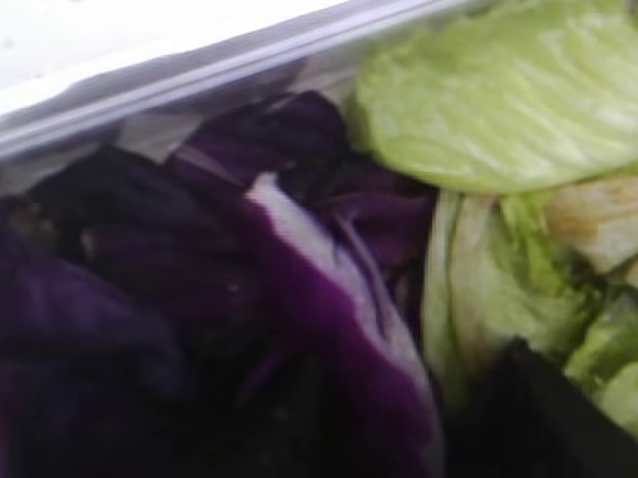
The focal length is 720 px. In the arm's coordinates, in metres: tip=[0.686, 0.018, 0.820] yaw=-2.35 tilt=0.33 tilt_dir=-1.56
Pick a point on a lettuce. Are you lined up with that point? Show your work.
Lettuce: at (572, 113)
Going straight down, the gripper lands at: (415, 407)
Error right in the picture ≈ 0.025 m
Error up in the picture ≈ 0.049 m
Picture right, in the arm's axes = (cos(yaw), sin(yaw)) = (cos(-2.35), sin(-2.35)) = (-0.703, -0.711)
Picture up, in the arm's axes = (-sin(yaw), cos(yaw)) = (0.711, -0.703)
Move = error right × picture right + error up × picture up = 0.025 × (-0.703, -0.711) + 0.049 × (0.711, -0.703) = (0.017, -0.052) m
New position = tip + move = (0.686, 0.018) + (0.017, -0.052) = (0.703, -0.034) m
Length of the move = √(0.017² + (-0.052)²) = 0.055 m
Lined up (within 0.02 m)? 0.055 ≥ 0.02, so no
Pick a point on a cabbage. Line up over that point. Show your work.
Cabbage: at (320, 304)
Going straight down, the gripper lands at: (415, 407)
Error right in the picture ≈ -0.015 m
Error up in the picture ≈ 0.019 m
Picture right, in the arm's axes = (cos(yaw), sin(yaw)) = (cos(-2.35), sin(-2.35)) = (-0.703, -0.711)
Picture up, in the arm's axes = (-sin(yaw), cos(yaw)) = (0.711, -0.703)
Move = error right × picture right + error up × picture up = -0.015 × (-0.703, -0.711) + 0.019 × (0.711, -0.703) = (0.024, -0.003) m
New position = tip + move = (0.686, 0.018) + (0.024, -0.003) = (0.710, 0.015) m
Length of the move = √(0.024² + (-0.003)²) = 0.024 m
Lined up already (within 0.02 m)? 0.024 ≥ 0.02, so no
